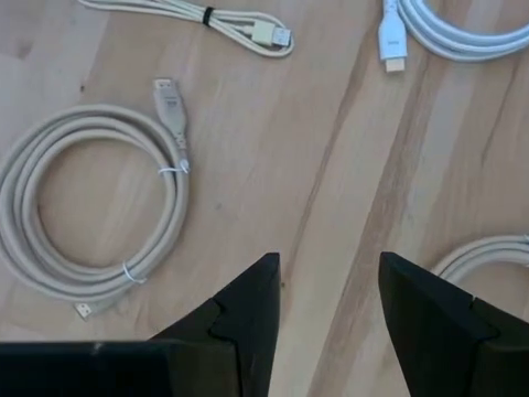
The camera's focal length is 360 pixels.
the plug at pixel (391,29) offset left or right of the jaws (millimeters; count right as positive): +61
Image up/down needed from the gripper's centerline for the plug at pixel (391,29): up
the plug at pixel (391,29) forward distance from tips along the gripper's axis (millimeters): 195
